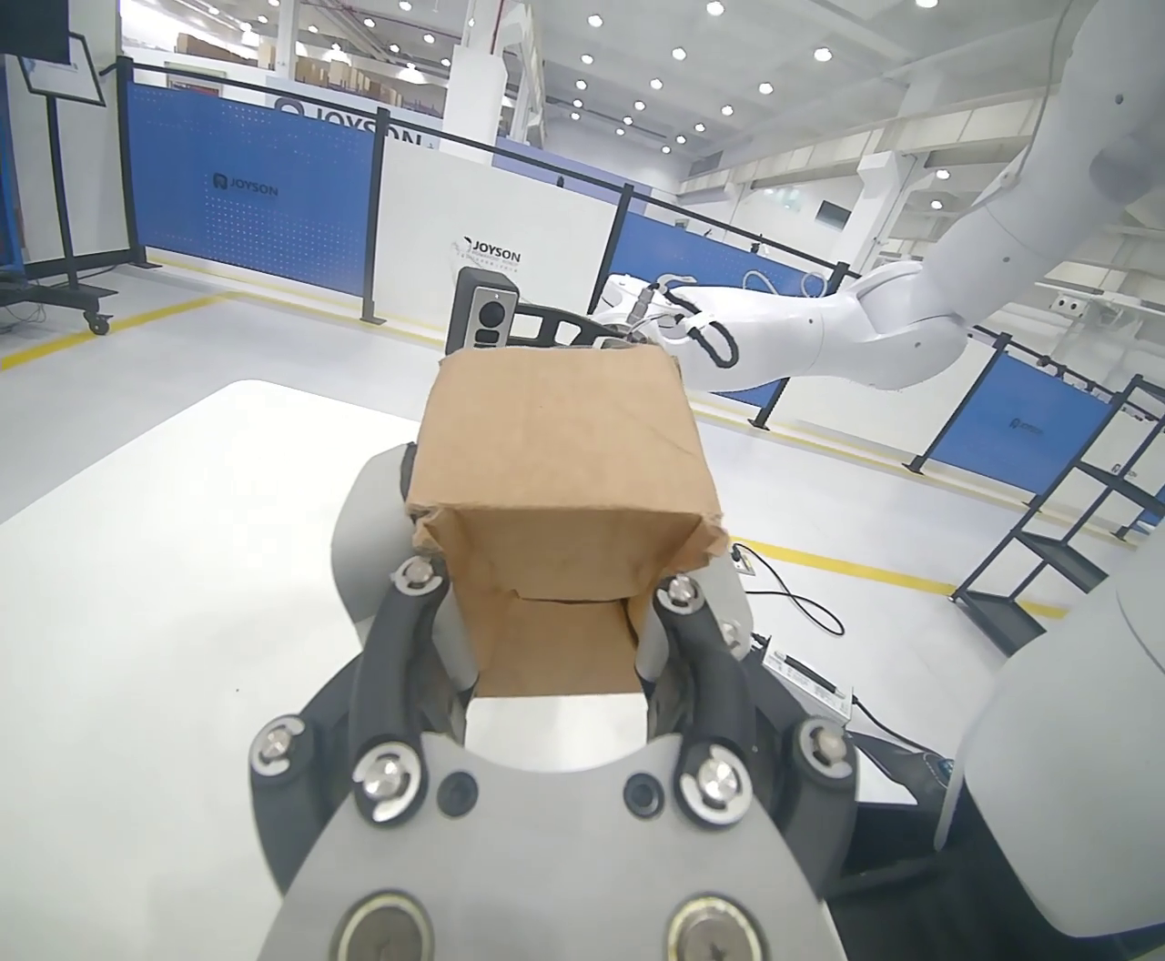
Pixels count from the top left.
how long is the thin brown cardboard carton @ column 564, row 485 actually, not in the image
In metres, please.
0.099

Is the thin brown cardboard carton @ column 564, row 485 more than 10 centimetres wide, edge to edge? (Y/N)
N

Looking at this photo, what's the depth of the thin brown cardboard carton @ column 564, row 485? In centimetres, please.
9.7

